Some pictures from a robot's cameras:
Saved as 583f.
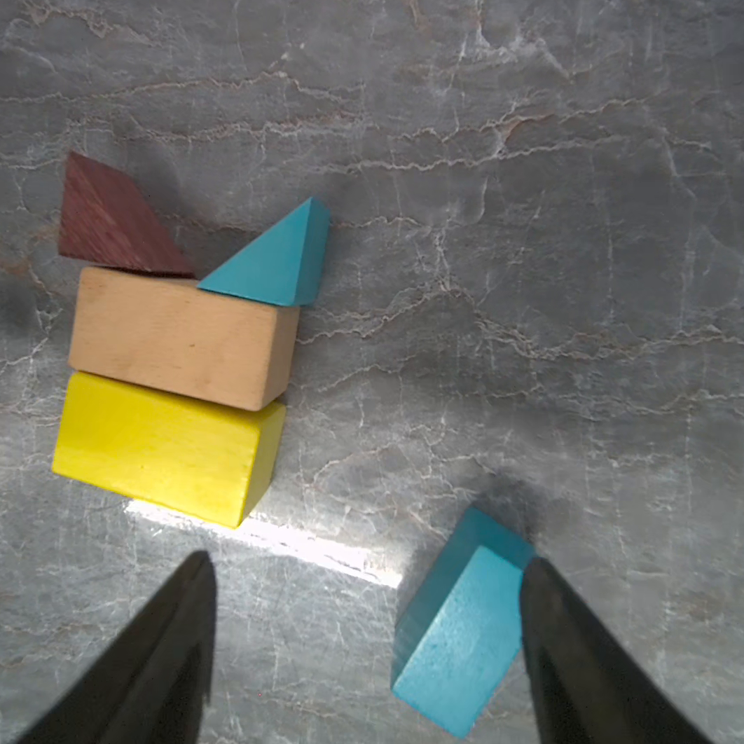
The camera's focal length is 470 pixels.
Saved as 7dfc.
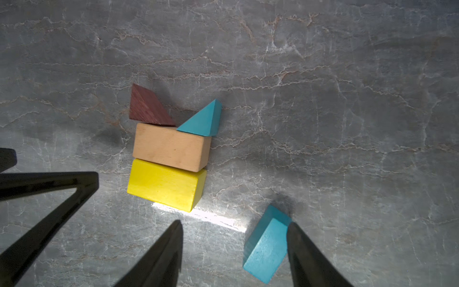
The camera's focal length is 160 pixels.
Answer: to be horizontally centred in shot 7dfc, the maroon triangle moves right.
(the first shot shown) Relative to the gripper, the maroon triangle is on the left.
